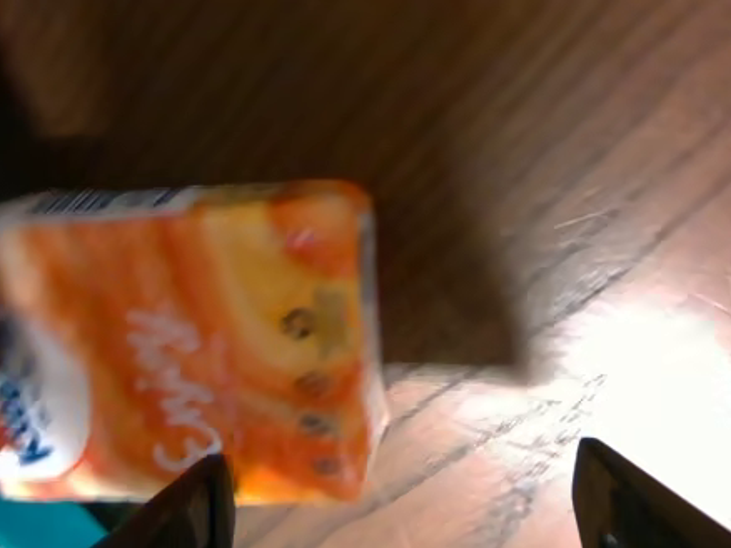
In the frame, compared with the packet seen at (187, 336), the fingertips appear lower.
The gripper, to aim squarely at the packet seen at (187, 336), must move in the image up.
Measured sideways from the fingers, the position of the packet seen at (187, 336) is 3.2 centimetres to the left.
